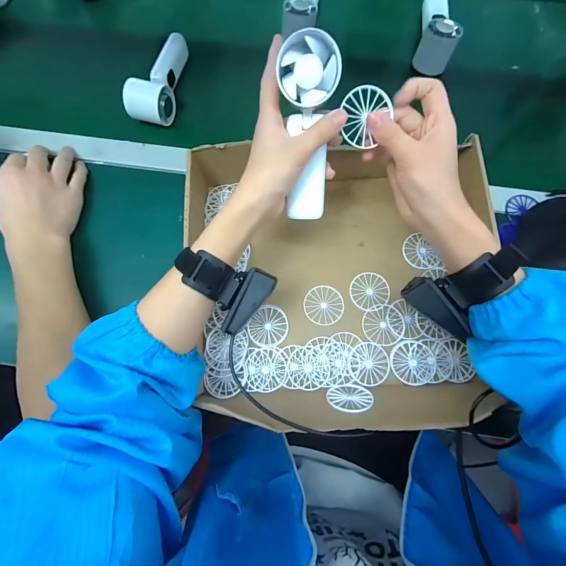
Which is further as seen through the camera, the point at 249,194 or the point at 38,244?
the point at 38,244

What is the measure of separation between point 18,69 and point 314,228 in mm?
644

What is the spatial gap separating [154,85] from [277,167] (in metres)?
0.311

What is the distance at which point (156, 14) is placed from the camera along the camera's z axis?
0.602m

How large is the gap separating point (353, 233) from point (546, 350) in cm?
24.4

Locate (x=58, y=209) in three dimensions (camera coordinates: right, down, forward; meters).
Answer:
(-0.291, -0.095, 0.383)

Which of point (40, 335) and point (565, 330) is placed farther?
point (40, 335)

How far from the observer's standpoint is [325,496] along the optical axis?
1.287 feet

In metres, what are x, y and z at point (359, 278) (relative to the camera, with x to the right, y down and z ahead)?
(0.101, -0.005, 0.393)

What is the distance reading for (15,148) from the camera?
42.9 cm

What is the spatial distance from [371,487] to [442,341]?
0.781ft

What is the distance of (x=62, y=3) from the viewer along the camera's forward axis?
0.565 meters

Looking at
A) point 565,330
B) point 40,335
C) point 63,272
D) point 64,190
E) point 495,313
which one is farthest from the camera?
point 64,190

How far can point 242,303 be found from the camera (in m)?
0.293

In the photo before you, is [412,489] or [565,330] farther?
[412,489]

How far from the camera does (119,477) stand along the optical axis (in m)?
0.209

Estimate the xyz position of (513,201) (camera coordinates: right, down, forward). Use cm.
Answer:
(33.2, -11.7, 43.3)

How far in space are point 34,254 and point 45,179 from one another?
112 mm

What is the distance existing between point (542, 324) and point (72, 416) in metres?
0.366

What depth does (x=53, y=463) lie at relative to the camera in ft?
0.649

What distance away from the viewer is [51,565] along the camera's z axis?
0.173 meters

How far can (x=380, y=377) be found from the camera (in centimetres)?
36.0

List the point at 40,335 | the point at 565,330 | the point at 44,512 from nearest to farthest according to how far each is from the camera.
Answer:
1. the point at 44,512
2. the point at 565,330
3. the point at 40,335
